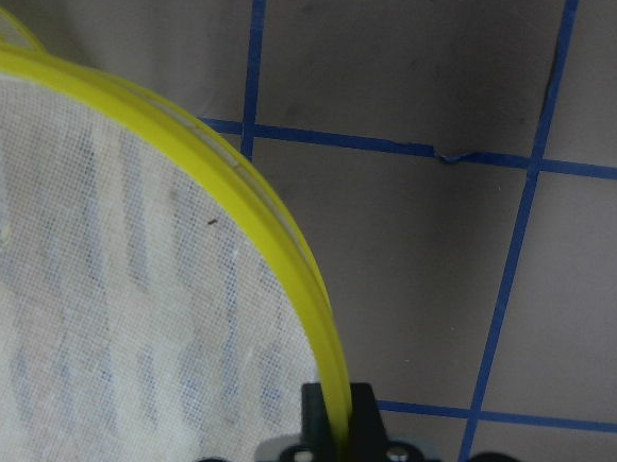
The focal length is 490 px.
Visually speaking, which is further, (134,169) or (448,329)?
(448,329)

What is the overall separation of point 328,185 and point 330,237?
0.045 m

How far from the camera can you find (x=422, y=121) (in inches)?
15.65

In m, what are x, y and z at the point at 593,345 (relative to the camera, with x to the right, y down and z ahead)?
(0.257, 0.104, 0.450)

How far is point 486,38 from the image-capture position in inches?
15.06

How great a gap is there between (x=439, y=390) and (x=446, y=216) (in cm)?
16.5

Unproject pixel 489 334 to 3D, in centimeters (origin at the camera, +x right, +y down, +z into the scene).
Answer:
(16.2, 9.3, 44.5)

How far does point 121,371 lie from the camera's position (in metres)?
0.174

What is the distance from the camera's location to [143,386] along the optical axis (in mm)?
174

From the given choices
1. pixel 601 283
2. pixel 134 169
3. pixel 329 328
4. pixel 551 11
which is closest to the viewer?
pixel 329 328

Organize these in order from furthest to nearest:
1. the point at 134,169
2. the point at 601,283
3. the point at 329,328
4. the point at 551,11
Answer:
the point at 601,283
the point at 551,11
the point at 134,169
the point at 329,328

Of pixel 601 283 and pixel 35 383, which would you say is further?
pixel 601 283

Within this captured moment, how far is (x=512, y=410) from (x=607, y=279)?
0.483 ft

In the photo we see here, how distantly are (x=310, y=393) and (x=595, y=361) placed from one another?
0.408 metres

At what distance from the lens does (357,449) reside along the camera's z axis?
0.120 metres

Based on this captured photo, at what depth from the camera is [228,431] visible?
0.172 meters

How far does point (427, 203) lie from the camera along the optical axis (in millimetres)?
414

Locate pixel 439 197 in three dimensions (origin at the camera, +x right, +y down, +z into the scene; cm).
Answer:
(10.9, -2.8, 41.3)

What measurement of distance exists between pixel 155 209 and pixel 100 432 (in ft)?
0.299

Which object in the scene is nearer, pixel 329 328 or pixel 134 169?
pixel 329 328

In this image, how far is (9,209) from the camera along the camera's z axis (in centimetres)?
15.6

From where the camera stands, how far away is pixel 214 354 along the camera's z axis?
16.6 cm

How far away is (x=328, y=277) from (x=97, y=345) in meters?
0.273
